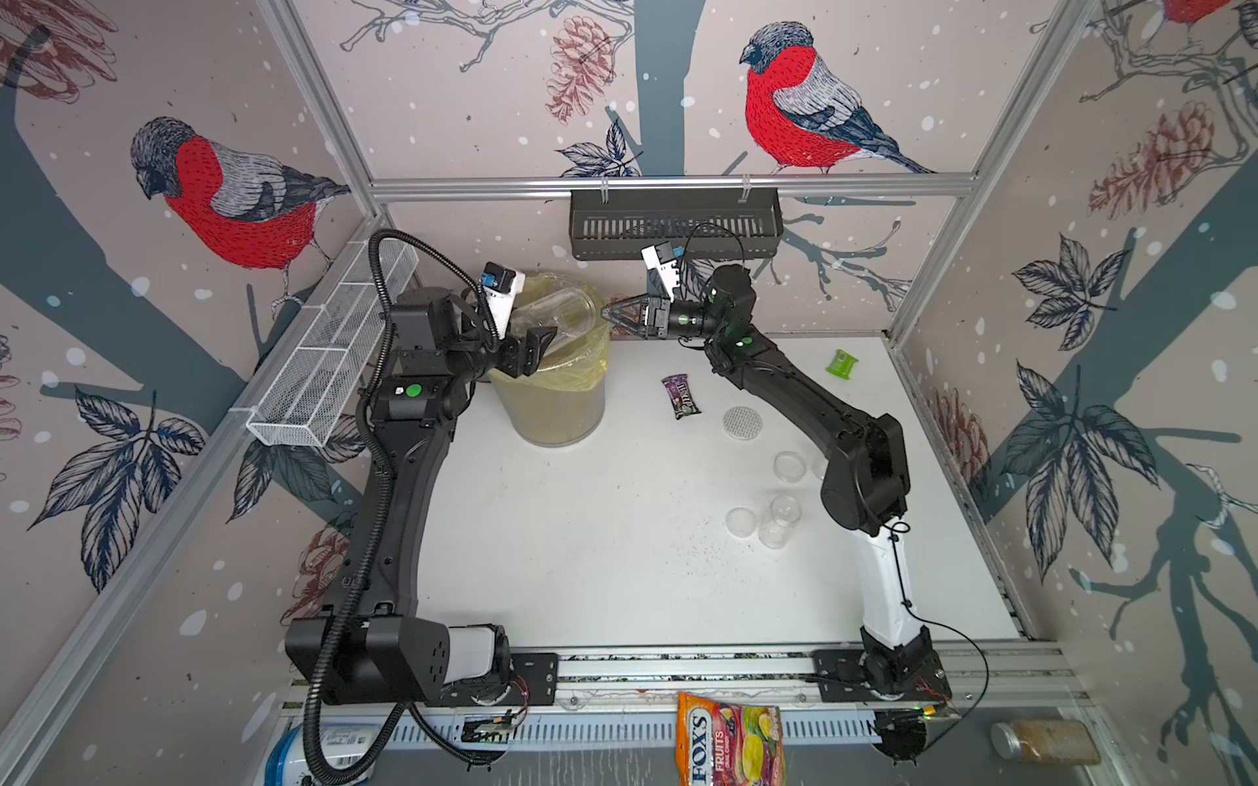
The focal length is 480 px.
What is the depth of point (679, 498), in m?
0.952
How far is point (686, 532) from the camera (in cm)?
90.8
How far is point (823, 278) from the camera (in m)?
1.154
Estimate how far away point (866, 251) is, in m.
1.096
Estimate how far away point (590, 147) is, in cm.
92.2
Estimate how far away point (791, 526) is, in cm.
81.1
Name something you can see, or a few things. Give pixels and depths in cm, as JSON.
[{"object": "green snack packet", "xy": [841, 365], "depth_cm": 115.8}]
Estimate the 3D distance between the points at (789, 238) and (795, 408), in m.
0.581
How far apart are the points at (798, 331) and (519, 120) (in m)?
0.835
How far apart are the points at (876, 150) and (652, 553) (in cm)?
88.0
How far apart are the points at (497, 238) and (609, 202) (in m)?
0.287
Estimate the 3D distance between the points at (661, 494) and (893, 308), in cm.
77.7
